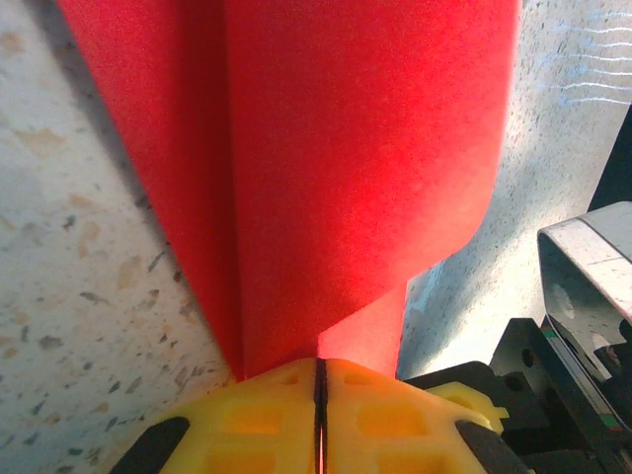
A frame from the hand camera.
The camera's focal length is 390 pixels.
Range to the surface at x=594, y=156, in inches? 15.3
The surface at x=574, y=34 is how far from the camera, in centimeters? 18.7
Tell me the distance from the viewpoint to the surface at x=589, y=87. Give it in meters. 0.255
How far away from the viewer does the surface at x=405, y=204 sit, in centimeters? 8.3
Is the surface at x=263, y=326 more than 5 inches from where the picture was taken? no
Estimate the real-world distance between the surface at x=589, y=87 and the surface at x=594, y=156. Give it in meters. 0.168
